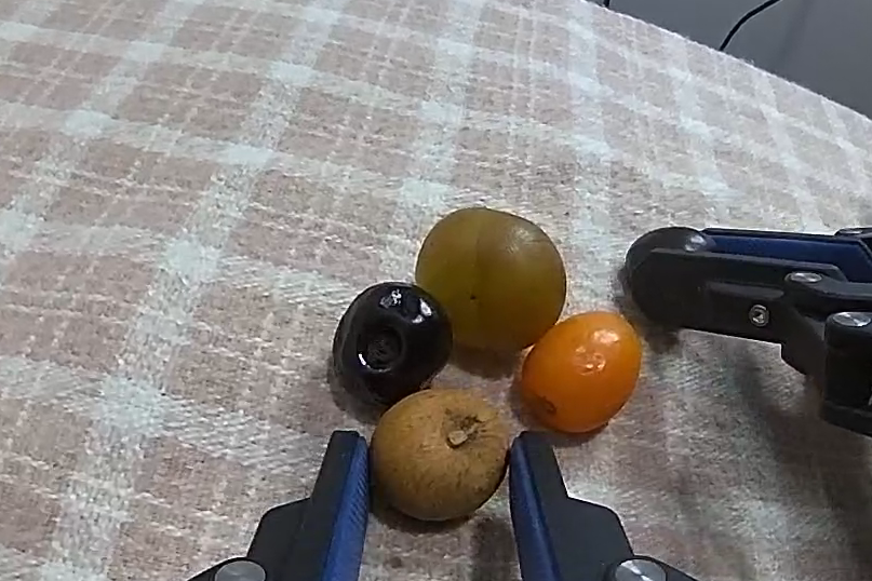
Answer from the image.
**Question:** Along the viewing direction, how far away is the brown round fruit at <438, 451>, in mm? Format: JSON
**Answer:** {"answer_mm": 114}

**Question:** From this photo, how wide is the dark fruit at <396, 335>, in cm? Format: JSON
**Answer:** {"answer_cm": 2.4}

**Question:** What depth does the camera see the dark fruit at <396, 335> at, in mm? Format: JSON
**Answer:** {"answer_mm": 126}

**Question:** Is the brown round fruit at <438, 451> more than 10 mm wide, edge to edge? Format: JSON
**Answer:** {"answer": true}

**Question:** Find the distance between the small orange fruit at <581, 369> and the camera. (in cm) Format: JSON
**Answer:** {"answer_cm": 13.4}

